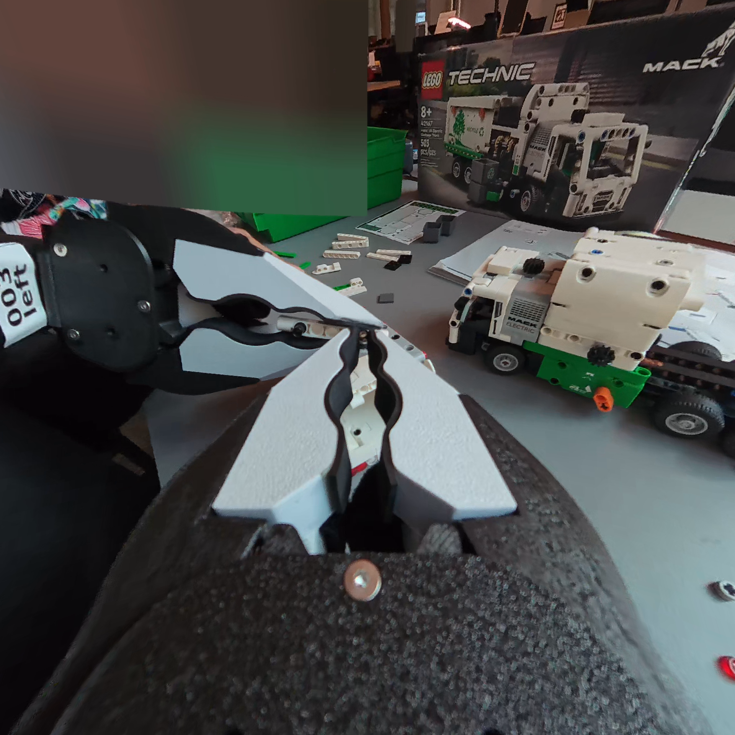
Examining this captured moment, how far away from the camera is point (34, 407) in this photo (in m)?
0.238

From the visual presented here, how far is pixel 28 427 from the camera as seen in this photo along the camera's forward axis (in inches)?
7.86

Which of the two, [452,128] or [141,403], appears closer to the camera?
[141,403]

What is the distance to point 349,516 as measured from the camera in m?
0.186

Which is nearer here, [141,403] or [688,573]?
[688,573]

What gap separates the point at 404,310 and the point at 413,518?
0.916 feet

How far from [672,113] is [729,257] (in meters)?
0.150

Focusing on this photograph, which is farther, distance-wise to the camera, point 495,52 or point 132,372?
point 495,52

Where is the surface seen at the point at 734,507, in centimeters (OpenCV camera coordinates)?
(20.0, 7.6, 16.8)

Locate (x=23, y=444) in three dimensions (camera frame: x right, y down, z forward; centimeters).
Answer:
(-21.4, 4.8, 19.1)

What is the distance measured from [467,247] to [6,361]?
1.525 ft

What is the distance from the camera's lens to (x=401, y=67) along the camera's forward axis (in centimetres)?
347.6

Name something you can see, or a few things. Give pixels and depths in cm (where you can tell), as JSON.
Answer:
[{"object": "tiny dark pin", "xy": [361, 336]}, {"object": "white subassembly", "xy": [360, 417], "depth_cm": 22.1}, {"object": "open instruction booklet", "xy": [477, 254]}, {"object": "slim grey-and-white beam", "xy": [319, 330], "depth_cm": 15.4}, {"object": "half-built truck", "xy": [577, 318], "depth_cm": 18.7}, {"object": "green bin", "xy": [381, 167], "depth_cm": 52.5}]

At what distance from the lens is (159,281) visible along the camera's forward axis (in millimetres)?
146

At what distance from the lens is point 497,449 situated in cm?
7.7

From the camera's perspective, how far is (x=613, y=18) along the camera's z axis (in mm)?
1922

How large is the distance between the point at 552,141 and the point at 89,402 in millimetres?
563

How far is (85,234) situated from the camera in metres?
0.139
